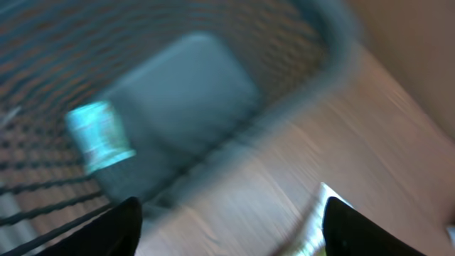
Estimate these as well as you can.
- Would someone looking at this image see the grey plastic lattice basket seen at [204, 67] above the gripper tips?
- Yes.
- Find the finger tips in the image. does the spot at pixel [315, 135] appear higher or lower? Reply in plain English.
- In the image, the spot at pixel [315, 135] appears higher than the finger tips.
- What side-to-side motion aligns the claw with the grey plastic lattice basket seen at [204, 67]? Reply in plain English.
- The side offset from the fingertips to the grey plastic lattice basket seen at [204, 67] works out to 0.051m left.
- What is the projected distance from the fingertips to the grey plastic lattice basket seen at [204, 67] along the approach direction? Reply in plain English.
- For the fingertips to be even with the grey plastic lattice basket seen at [204, 67], the arm must advance 0.419m.
